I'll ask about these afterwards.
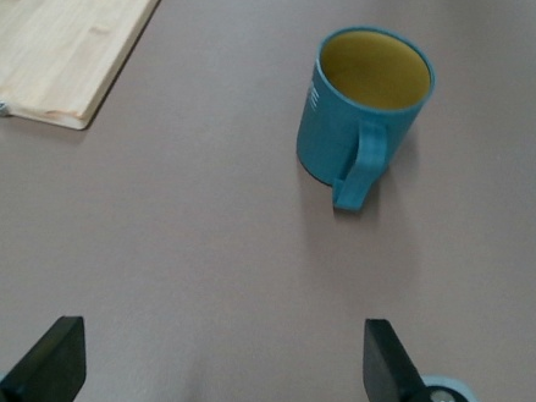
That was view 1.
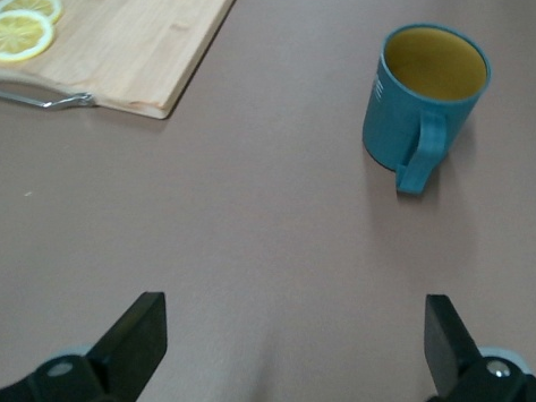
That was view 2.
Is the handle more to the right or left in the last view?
right
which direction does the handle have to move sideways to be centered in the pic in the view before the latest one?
left
